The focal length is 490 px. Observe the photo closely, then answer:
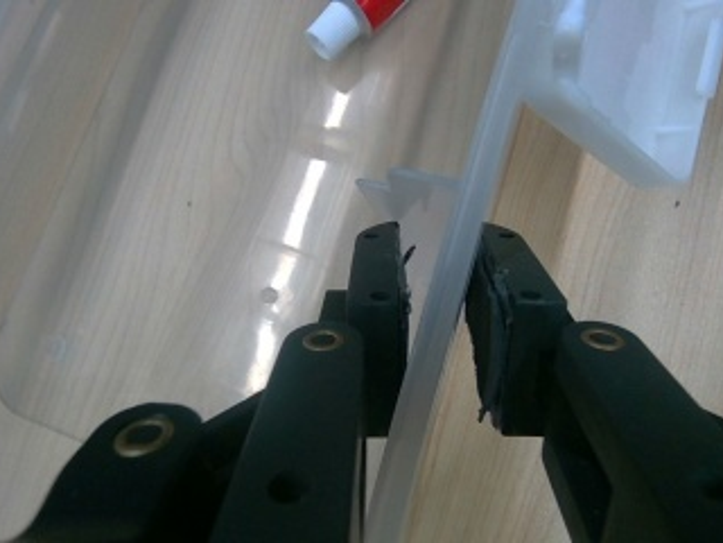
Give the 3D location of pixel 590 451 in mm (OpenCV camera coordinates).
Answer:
(33, 26, 68)

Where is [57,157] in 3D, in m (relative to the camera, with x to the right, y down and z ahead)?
(-0.129, -0.049, 0.219)

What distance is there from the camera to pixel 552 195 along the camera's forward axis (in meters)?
0.169

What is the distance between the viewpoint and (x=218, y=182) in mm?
200

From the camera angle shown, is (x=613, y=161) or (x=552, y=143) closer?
(x=613, y=161)

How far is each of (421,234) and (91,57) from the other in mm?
171

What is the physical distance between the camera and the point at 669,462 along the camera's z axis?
0.164ft

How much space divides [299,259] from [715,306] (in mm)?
143

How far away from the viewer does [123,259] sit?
0.201m

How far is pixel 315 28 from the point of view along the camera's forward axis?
182 mm

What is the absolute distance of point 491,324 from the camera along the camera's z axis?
0.081m

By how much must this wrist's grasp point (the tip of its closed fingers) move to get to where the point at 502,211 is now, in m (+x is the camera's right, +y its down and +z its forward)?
(0.032, -0.023, 0.062)

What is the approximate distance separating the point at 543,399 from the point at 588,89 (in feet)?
0.193

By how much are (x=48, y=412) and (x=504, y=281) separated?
189 millimetres

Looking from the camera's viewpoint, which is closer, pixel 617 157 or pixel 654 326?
pixel 617 157

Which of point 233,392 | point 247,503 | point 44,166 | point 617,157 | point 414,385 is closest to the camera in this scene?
point 247,503

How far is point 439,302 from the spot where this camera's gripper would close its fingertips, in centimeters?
2.9

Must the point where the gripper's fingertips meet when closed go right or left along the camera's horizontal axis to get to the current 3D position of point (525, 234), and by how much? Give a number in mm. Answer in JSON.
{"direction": "right", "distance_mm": 39}

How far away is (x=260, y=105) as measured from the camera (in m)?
0.203

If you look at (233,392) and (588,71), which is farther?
(233,392)

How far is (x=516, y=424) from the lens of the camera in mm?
80

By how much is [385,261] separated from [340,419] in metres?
0.040

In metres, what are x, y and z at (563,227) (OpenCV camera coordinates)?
(0.071, -0.015, 0.166)

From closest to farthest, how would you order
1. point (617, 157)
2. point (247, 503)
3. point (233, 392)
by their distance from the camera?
point (247, 503), point (617, 157), point (233, 392)

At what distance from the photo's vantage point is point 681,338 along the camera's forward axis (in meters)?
0.151

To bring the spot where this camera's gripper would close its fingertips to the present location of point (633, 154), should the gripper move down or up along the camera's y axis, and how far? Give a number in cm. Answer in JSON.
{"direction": "up", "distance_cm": 2.7}

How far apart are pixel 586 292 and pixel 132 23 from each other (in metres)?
0.224
